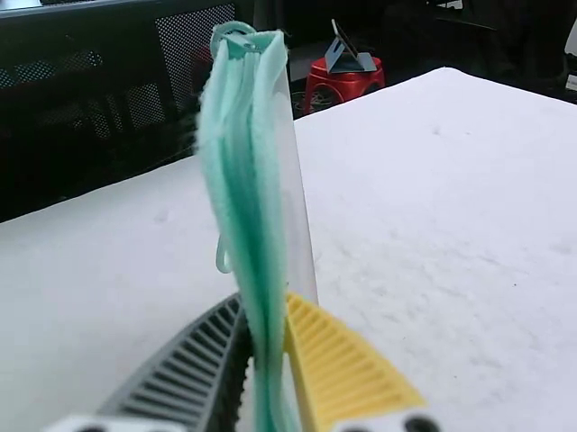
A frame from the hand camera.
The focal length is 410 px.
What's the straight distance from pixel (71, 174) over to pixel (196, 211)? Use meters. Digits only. 0.262
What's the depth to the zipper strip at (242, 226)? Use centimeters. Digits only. 11.2
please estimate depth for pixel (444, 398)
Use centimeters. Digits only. 25.3
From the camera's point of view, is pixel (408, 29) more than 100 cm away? yes
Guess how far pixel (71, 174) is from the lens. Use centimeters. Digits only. 57.5
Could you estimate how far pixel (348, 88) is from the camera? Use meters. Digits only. 1.617
